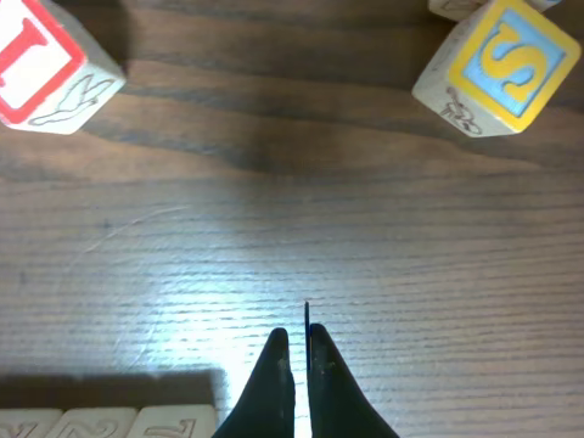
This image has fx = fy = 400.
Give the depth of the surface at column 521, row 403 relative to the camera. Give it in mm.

163

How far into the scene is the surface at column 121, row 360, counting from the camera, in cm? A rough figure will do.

15

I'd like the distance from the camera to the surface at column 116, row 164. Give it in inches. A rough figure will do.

6

